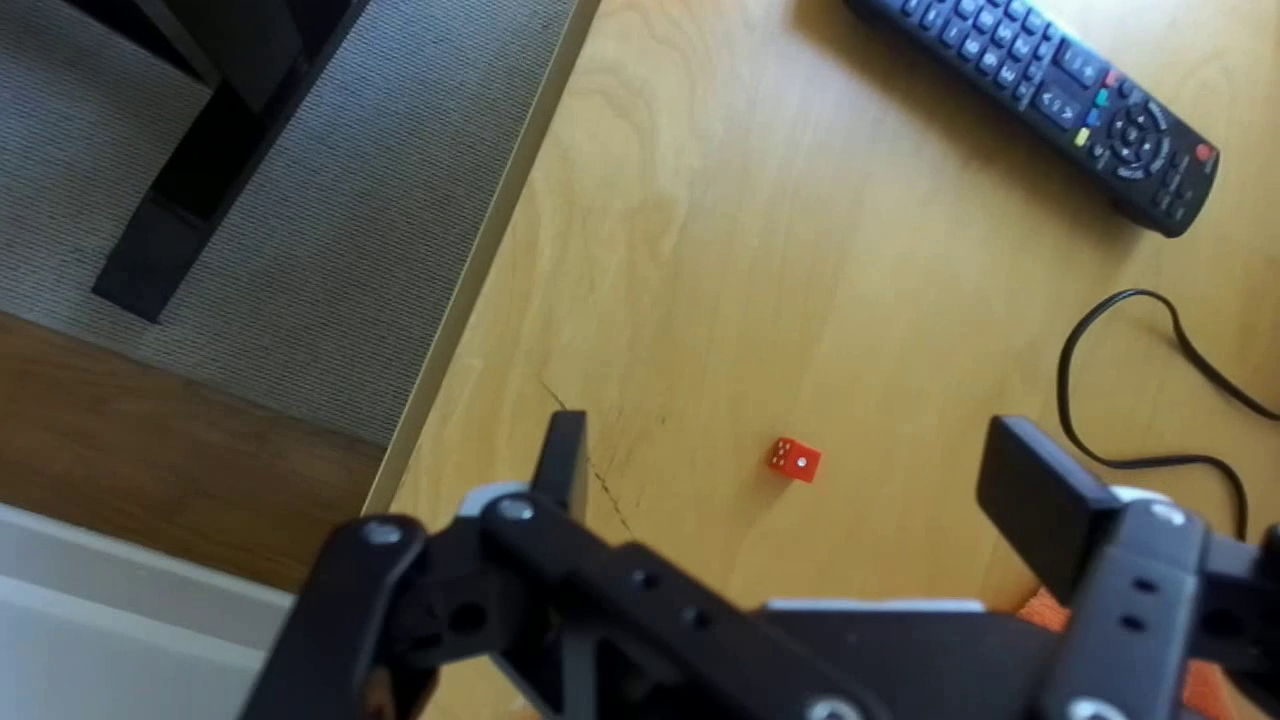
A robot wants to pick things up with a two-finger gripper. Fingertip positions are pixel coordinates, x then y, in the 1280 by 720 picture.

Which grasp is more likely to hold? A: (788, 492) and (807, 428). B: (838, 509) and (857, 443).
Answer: A

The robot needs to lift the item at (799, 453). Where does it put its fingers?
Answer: [[777, 498], [801, 418]]

